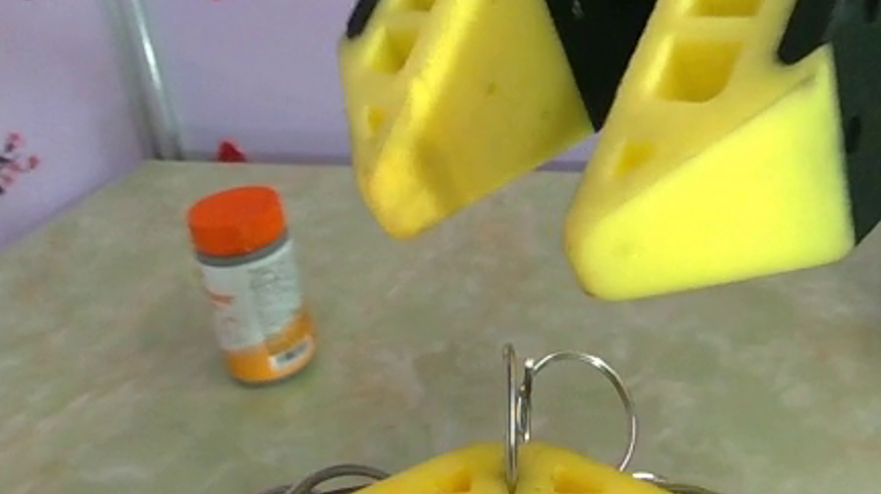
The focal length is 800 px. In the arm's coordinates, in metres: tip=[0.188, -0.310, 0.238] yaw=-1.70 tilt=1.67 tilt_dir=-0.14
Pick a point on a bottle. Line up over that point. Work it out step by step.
Bottle: pixel (239, 226)
Going straight down, the gripper lands: below the picture
Gap right in the picture ≈ -0.160 m
Gap up in the picture ≈ 0.308 m
Picture right, in the arm's axes = (cos(yaw), sin(yaw)) = (cos(-1.70), sin(-1.70)) = (-0.129, -0.992)
Picture up, in the arm's axes = (-sin(yaw), cos(yaw)) = (0.992, -0.129)
Move = gap right × picture right + gap up × picture up = -0.160 × (-0.129, -0.992) + 0.308 × (0.992, -0.129) = (0.326, 0.119) m
New position = tip + move = (0.188, -0.310) + (0.326, 0.119) = (0.514, -0.191) m
Length of the move = √(0.326² + 0.119²) = 0.347 m
Already lined up (within 0.02 m)? 0.347 ≥ 0.02, so no
